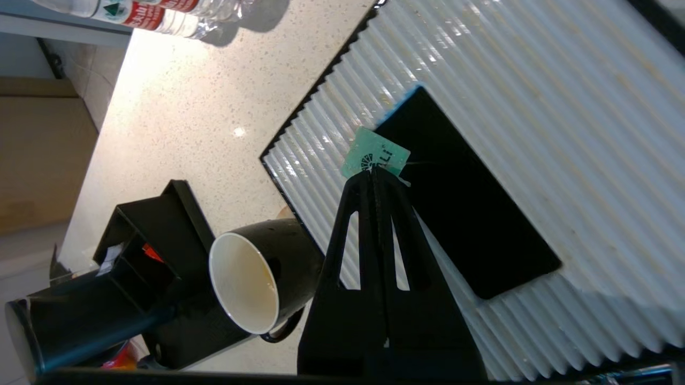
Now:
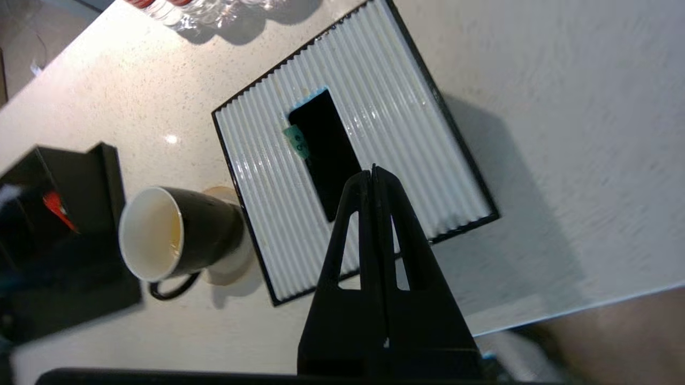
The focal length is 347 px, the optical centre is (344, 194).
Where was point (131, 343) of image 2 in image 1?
[261, 364]
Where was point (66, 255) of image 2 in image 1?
[179, 294]
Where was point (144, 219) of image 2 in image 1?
[231, 264]
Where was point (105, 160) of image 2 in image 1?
[180, 197]
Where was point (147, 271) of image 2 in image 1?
[254, 323]
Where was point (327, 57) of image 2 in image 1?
[406, 30]
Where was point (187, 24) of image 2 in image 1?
[207, 27]
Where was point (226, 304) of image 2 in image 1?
hidden
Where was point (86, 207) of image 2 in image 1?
[179, 251]
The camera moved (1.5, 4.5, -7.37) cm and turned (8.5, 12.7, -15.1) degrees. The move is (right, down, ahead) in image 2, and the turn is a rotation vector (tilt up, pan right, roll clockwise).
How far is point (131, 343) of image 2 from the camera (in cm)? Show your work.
In image 1: (261, 364)
Lens distortion: small
With the camera's turn undone = (261, 364) rotated by (-8.5, -12.7, 15.1) degrees = (103, 410)
Shift in y = 410 − 343 = 67 px
Pixels from centre = 410 − 194 = 216 px
Depth = (focal length × move down − pixels from centre × move ahead) ÷ shift = (347 × 4.5 − 216 × (-7.37)) ÷ 67 = (1561.5 − (-1591.92)) ÷ 67 = 3153.42 ÷ 67 = 47.1 cm
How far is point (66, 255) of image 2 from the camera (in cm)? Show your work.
In image 1: (179, 294)
Lens distortion: small
With the camera's turn undone = (179, 294) rotated by (-8.5, -12.7, 15.1) degrees = (26, 304)
Shift in y = 304 − 255 = 49 px
Pixels from centre = 304 − 194 = 110 px
Depth = (focal length × move down − pixels from centre × move ahead) ÷ shift = (347 × 4.5 − 110 × (-7.37)) ÷ 49 = (1561.5 − (-810.7)) ÷ 49 = 2372.2 ÷ 49 = 48.4 cm
